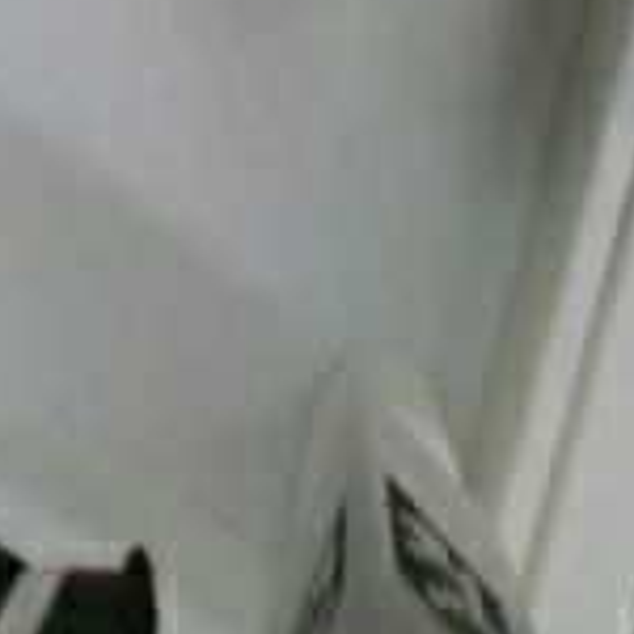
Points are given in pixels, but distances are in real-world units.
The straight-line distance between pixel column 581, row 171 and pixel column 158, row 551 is 9.0 cm.
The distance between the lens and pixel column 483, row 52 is 13.6 cm.
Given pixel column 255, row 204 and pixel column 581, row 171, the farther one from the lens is pixel column 255, row 204.
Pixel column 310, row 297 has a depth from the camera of 14.5 cm.
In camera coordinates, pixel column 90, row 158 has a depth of 14.4 cm.
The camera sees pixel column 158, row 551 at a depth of 13.5 cm.
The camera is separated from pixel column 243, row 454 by 15.0 cm.
